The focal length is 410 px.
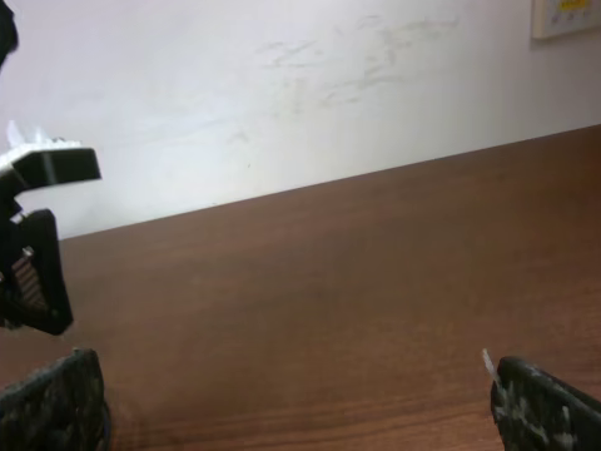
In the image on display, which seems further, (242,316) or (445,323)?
(242,316)

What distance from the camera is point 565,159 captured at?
533 mm

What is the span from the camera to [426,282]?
380mm

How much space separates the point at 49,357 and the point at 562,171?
0.625m

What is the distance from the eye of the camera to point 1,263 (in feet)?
0.715

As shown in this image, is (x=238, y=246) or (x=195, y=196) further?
(x=195, y=196)

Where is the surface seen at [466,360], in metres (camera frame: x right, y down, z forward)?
(0.121, 0.098, 0.296)

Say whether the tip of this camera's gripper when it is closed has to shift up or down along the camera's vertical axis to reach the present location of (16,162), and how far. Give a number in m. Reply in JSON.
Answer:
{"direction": "up", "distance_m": 0.073}

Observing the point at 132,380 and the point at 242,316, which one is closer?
the point at 132,380

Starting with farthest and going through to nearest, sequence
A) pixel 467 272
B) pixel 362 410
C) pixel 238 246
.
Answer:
pixel 238 246, pixel 467 272, pixel 362 410

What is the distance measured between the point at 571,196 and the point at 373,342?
30.5 centimetres

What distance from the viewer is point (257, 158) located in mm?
619

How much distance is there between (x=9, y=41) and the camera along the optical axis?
240mm

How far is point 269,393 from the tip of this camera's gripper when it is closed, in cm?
23.3

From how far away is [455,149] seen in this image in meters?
0.620

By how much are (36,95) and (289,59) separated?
35.9 cm

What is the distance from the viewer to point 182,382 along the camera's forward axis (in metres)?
0.337

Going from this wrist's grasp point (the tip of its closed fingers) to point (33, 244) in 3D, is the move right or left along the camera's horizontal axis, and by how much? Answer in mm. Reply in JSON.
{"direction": "left", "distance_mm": 154}

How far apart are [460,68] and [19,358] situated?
0.642 metres

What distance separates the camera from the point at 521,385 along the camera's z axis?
0.083 meters

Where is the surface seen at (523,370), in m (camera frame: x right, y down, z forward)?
(0.046, 0.030, 0.083)

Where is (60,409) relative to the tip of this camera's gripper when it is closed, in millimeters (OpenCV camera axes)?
(-47, 1, -16)

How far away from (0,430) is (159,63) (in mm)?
569

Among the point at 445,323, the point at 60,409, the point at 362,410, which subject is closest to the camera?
the point at 60,409

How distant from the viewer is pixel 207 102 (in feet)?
1.897

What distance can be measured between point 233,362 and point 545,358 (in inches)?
9.35

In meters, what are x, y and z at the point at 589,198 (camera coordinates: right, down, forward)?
(0.317, -0.030, 0.442)
